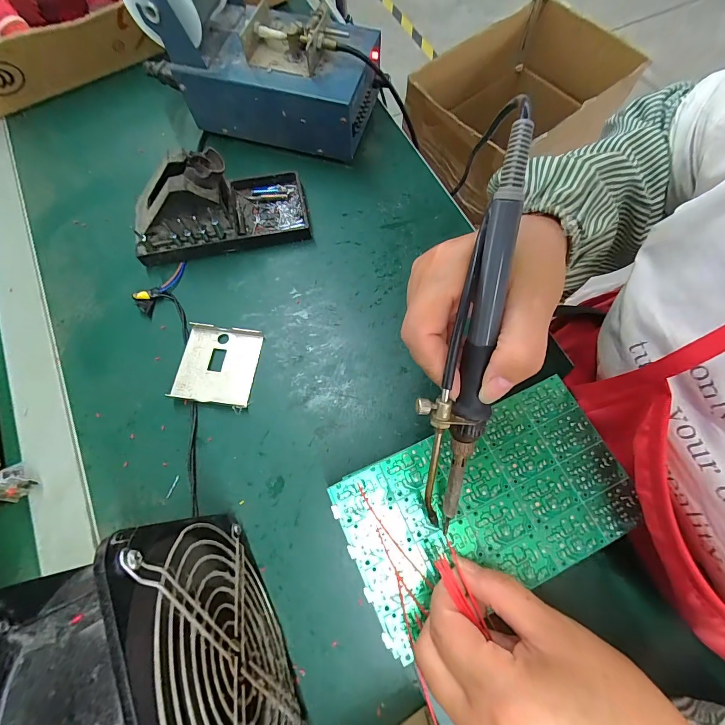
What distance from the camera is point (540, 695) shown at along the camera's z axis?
146 mm

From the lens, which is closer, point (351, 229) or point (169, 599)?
point (169, 599)

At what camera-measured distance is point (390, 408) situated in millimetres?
310

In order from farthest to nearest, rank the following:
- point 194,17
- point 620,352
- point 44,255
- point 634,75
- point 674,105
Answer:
point 634,75
point 44,255
point 194,17
point 674,105
point 620,352

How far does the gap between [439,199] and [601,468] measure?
29.2 centimetres

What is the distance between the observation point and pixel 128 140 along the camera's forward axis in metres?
0.439

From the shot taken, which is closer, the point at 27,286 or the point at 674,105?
the point at 674,105

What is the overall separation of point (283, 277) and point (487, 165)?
0.541 meters

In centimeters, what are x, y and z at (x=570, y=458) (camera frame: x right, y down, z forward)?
(13.7, 6.3, 23.9)

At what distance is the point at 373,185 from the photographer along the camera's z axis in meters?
0.394

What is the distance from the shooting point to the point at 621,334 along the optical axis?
0.230 meters

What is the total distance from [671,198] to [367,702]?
404 millimetres

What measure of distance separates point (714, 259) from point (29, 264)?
21.59 inches

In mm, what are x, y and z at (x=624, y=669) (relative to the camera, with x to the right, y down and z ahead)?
(114, 133, 159)

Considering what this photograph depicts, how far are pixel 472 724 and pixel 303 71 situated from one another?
0.492 m

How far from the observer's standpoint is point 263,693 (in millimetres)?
200

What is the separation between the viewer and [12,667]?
0.143 metres

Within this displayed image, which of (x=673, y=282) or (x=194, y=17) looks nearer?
(x=673, y=282)

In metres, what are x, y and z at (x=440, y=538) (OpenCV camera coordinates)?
(0.048, 0.108, 0.226)

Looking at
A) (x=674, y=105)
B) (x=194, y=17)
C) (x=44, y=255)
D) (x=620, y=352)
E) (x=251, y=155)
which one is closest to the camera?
(x=620, y=352)

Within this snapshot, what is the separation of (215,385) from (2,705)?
20.7cm

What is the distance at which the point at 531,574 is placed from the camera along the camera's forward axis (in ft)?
0.717

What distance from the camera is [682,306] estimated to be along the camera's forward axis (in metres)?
0.202
